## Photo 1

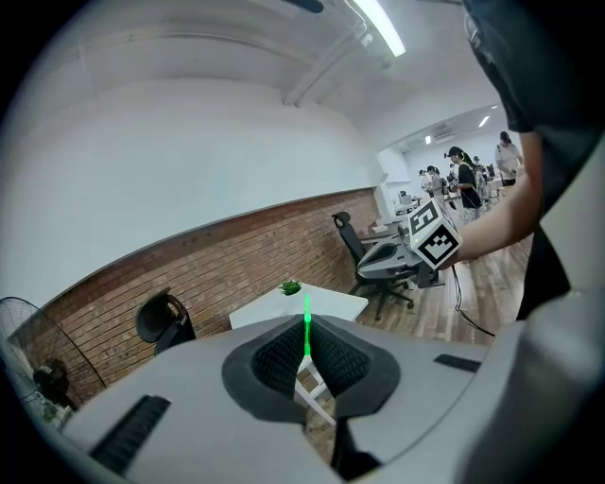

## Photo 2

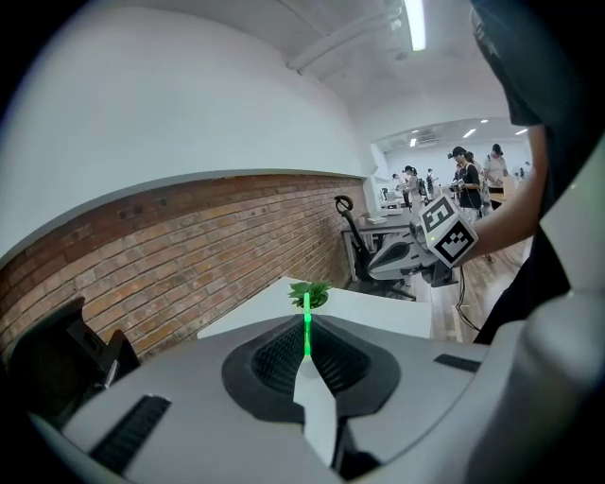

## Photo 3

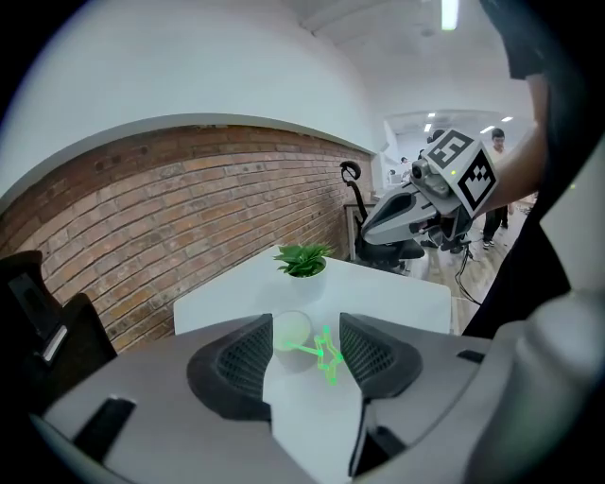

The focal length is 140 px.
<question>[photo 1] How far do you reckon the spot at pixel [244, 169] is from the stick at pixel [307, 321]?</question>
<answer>1.25 m</answer>
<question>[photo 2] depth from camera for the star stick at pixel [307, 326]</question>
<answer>0.10 m</answer>
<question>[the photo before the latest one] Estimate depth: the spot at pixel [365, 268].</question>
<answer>1.22 m</answer>
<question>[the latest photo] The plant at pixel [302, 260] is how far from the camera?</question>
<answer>0.36 m</answer>
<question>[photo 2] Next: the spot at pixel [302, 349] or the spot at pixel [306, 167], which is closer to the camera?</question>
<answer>the spot at pixel [302, 349]</answer>
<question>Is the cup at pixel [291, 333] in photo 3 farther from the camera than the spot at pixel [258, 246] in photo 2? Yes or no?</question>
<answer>no</answer>
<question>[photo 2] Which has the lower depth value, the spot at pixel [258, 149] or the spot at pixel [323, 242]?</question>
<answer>the spot at pixel [258, 149]</answer>
